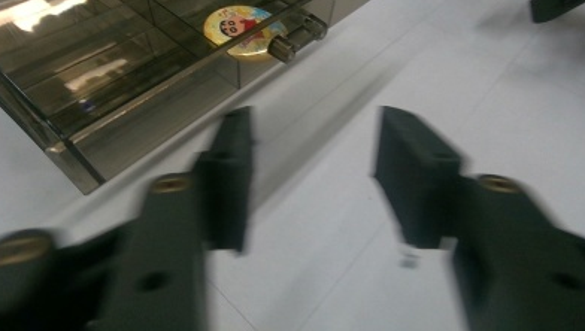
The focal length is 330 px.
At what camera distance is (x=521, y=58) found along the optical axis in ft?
0.95

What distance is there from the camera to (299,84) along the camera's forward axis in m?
0.26

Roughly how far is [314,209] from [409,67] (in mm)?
161

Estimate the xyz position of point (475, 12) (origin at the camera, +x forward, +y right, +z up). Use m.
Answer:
(0.332, 0.190, 0.159)

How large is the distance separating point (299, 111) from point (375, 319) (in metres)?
0.15

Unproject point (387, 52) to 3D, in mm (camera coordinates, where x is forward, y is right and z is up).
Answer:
(284, 84, 100)

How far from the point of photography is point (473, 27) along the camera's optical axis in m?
0.32

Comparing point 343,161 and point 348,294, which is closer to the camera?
point 348,294

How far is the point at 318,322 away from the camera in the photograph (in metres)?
0.16

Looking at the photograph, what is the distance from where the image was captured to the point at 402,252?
0.597ft

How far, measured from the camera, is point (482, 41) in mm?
304

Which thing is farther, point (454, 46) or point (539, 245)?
point (454, 46)

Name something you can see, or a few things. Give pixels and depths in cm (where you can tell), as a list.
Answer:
- knobs [296, 38]: 15.9 cm
- box [114, 82]
- badge [241, 30]

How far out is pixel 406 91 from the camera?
0.26m

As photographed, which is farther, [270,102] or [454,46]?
[454,46]

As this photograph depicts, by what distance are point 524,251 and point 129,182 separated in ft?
0.66

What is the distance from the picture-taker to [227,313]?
160mm

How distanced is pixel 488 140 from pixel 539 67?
0.385 feet
